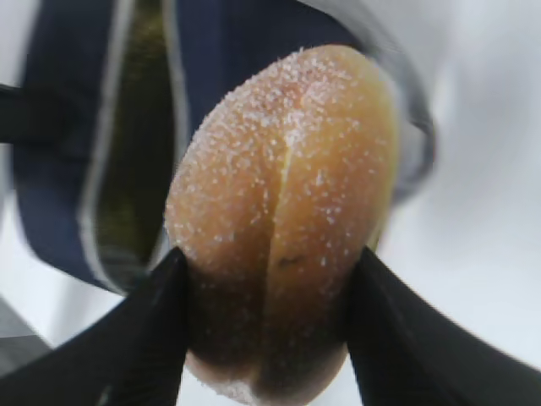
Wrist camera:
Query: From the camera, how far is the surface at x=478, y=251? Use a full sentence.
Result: The estimated depth of the surface at x=478, y=251 from the camera is 285 mm.
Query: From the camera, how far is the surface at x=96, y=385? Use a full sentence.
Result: The estimated depth of the surface at x=96, y=385 from the camera is 60 mm.
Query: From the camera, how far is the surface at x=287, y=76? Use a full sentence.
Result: The estimated depth of the surface at x=287, y=76 from the camera is 113 mm.
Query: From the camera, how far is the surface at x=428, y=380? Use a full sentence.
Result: The estimated depth of the surface at x=428, y=380 from the camera is 62 mm.
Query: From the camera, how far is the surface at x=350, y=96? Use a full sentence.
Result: The estimated depth of the surface at x=350, y=96 from the camera is 108 mm.
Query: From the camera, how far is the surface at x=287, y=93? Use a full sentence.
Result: The estimated depth of the surface at x=287, y=93 from the camera is 109 mm.
